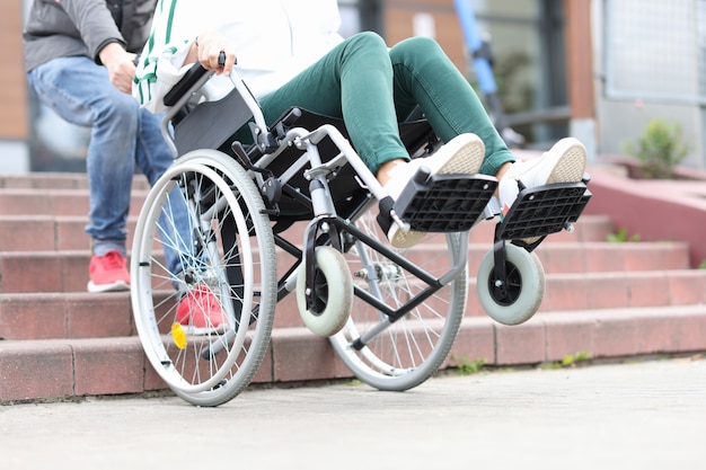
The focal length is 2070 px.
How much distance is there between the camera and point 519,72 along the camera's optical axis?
23937 millimetres

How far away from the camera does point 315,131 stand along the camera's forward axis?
566cm

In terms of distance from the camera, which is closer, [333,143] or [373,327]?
[333,143]

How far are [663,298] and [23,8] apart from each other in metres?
8.15

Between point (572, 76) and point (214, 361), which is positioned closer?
point (214, 361)

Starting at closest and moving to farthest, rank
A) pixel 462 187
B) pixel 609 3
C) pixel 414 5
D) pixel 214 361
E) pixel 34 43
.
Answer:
pixel 462 187 → pixel 214 361 → pixel 34 43 → pixel 609 3 → pixel 414 5

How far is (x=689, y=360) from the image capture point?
9.10 m

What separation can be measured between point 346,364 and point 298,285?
187 centimetres

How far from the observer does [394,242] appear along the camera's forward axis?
214 inches

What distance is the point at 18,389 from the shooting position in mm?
6414

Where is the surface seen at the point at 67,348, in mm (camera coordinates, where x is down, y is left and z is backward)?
(366, 918, -6652)

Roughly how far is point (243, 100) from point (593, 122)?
10751mm

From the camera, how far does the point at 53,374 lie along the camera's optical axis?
655 centimetres

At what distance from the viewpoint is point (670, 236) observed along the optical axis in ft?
39.8

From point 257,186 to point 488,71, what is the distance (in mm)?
10460

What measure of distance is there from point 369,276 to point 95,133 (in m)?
1.27

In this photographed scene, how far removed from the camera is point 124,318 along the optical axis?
24.8ft

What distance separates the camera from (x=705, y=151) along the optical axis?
1734cm

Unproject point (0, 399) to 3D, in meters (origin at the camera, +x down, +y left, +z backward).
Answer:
(0.51, 1.08, -6.36)

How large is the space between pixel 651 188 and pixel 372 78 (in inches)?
301

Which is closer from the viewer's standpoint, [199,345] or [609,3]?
[199,345]

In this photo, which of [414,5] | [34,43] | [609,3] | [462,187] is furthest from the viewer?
[414,5]

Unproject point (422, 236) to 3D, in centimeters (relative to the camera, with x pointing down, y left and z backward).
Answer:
(0, -18, -551)
